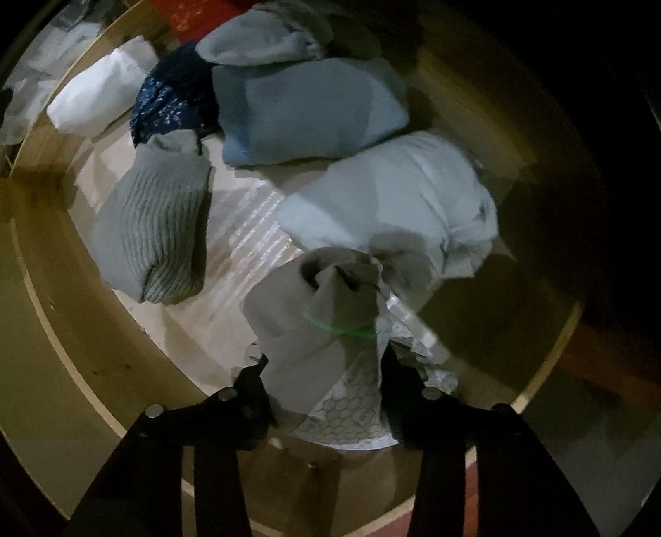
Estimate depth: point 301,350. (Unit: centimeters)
8.9 cm
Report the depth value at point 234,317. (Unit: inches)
6.0 in
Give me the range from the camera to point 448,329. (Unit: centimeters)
15.2 cm
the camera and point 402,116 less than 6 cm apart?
No
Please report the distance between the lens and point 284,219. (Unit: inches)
4.6 in
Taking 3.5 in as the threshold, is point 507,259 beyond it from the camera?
Yes
